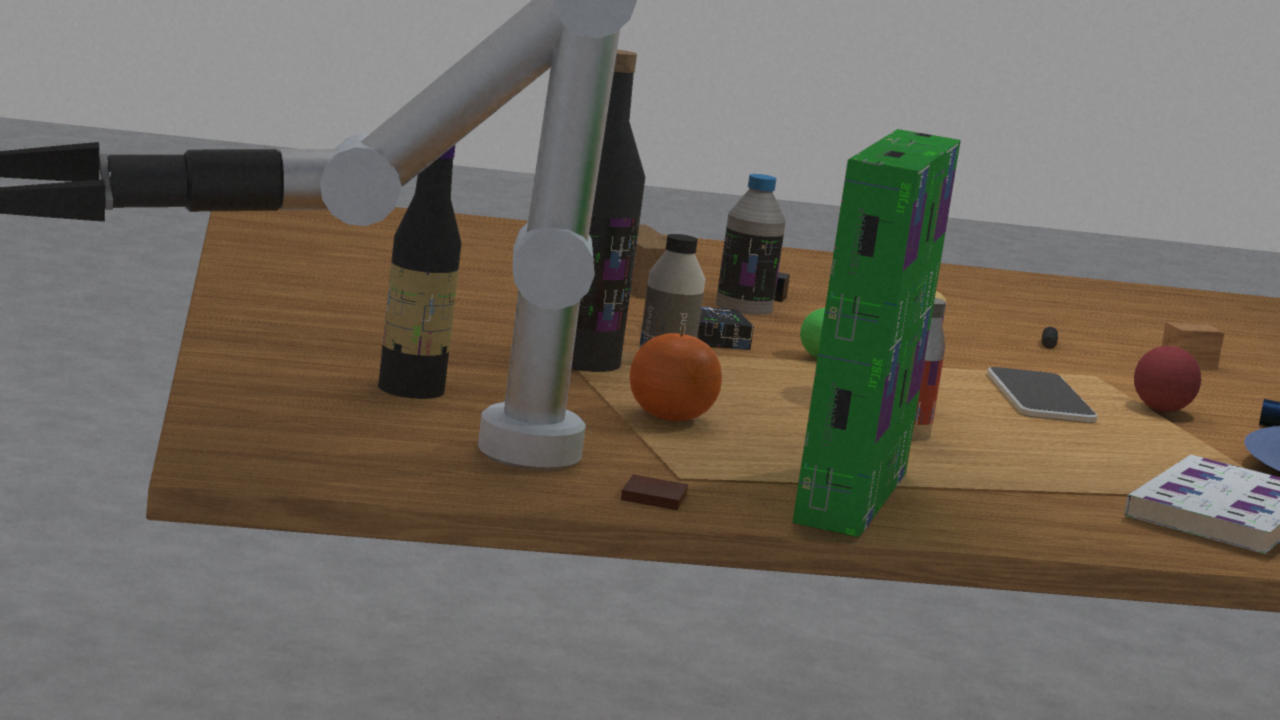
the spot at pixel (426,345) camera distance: 2.14m
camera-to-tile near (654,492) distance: 1.95m
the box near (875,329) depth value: 1.88m
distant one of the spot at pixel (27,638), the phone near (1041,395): the spot at pixel (27,638)
